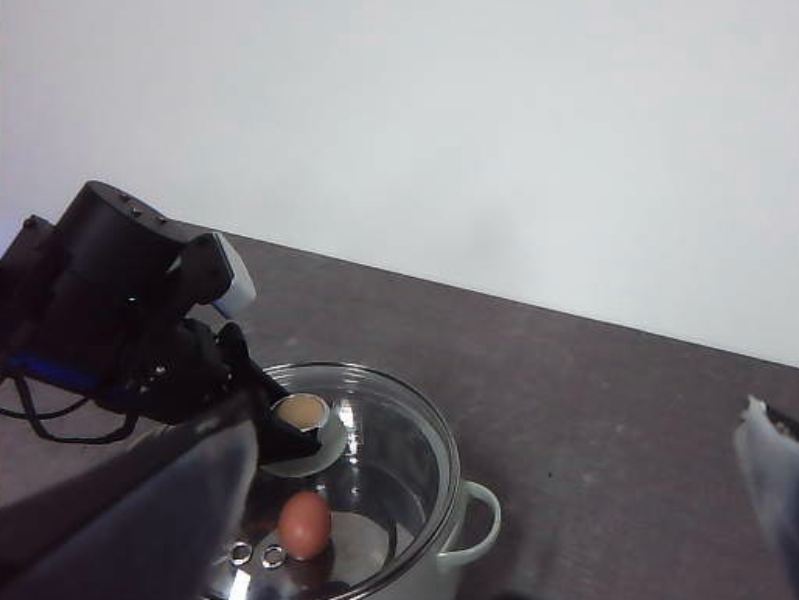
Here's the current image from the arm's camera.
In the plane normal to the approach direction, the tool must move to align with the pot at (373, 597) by 0.082m left and 0.291m down.
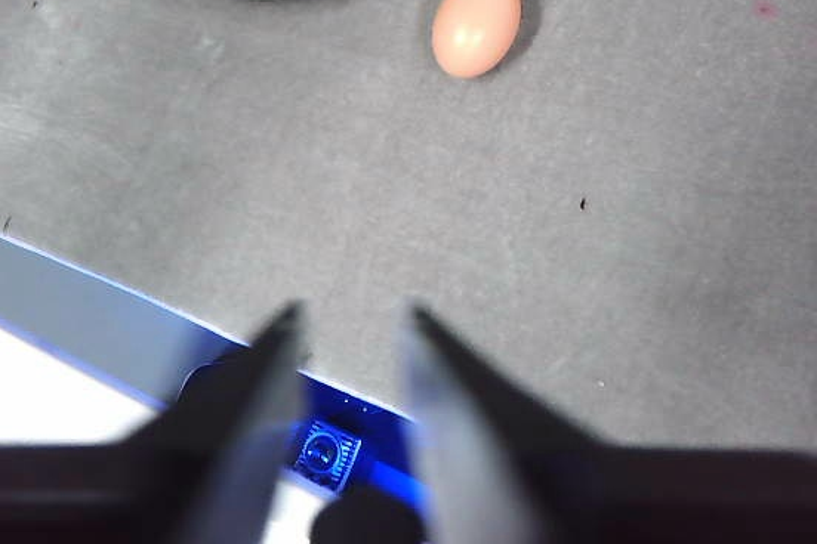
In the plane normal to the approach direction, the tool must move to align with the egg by 0.063m right and 0.028m up.
